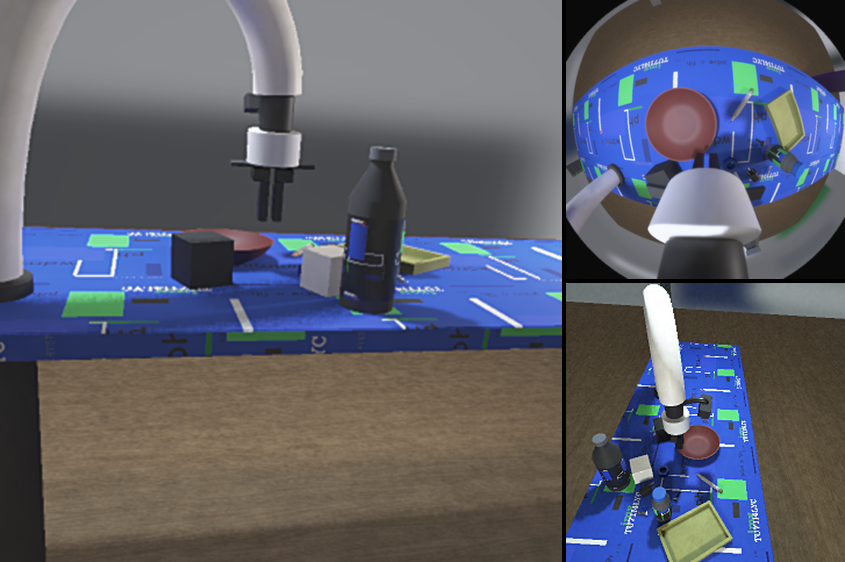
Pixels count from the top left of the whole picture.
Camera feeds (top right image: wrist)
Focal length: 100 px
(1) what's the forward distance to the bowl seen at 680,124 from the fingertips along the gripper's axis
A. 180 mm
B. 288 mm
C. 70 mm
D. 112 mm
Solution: C.
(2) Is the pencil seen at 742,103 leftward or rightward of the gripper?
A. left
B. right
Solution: B.
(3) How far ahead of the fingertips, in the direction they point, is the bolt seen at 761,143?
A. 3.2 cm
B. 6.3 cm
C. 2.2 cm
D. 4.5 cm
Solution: B.
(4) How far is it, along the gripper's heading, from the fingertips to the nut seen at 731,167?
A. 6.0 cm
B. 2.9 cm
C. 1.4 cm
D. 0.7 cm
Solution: A.
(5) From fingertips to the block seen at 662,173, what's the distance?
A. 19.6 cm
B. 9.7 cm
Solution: B.
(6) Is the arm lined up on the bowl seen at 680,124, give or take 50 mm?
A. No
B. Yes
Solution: A.
